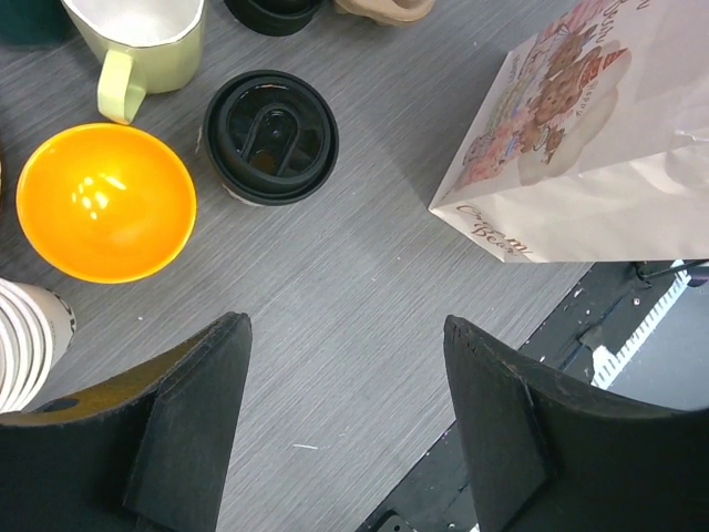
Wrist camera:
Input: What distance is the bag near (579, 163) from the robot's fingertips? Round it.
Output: 21 centimeters.
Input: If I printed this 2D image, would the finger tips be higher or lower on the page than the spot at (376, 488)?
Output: Higher.
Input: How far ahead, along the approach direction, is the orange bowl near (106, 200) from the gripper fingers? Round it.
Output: 17 centimeters.
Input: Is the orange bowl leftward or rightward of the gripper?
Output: Left.
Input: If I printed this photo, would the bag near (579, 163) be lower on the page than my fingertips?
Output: No.
